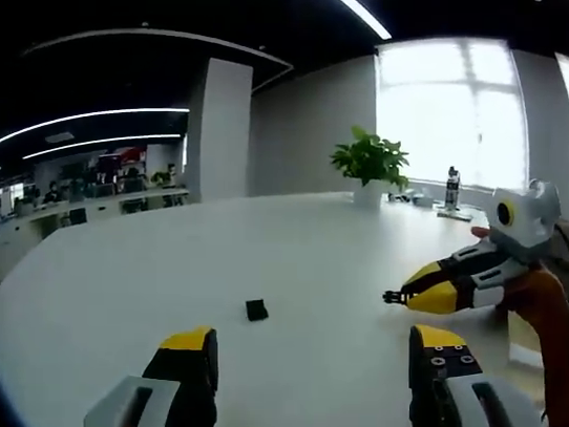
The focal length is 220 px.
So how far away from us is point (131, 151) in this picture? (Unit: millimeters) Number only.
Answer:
4109
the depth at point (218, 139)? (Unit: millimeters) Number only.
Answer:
3185
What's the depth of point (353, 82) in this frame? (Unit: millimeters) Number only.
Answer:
2428
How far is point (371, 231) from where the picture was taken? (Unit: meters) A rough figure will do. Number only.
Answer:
0.52
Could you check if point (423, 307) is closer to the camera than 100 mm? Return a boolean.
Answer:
false
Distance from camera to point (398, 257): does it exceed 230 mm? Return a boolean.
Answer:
true
